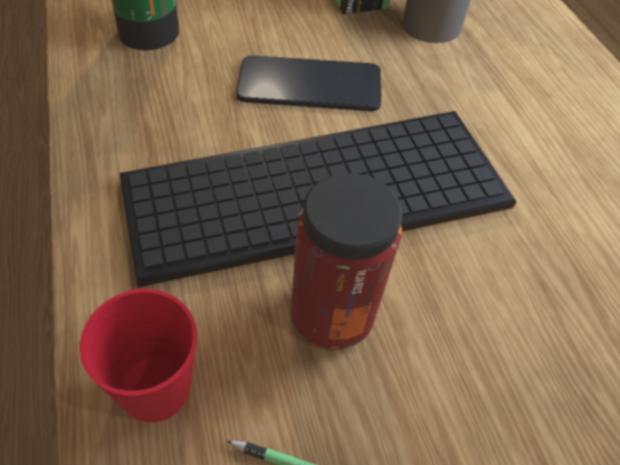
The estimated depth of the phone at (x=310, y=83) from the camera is 0.683 m.
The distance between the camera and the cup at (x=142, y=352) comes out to 0.468 m.
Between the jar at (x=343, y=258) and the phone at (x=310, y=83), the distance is 0.340 m.
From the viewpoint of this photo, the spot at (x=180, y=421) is 0.450 m away.
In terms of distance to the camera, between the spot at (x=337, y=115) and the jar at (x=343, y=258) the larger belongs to the spot at (x=337, y=115).
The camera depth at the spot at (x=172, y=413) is 0.445 m.
